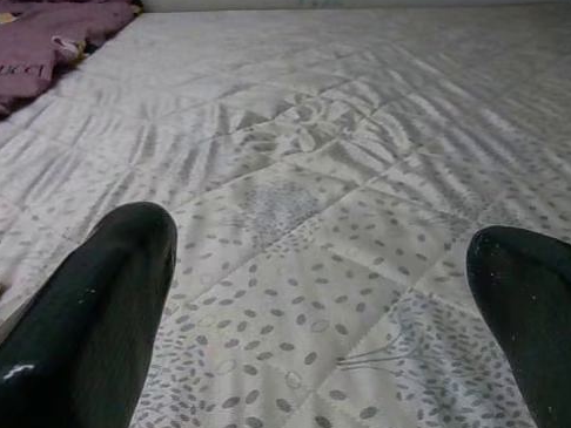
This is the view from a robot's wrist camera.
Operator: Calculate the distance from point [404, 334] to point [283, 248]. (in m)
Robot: Around 0.109 m, point to point.
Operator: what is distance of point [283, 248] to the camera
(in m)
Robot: About 0.334 m from the camera.
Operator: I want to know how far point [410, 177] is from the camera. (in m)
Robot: That's 0.419 m.
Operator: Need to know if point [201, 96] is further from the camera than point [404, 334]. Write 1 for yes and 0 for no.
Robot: 1
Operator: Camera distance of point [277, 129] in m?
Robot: Looks like 0.533 m.
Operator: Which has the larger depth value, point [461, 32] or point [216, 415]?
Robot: I think point [461, 32].
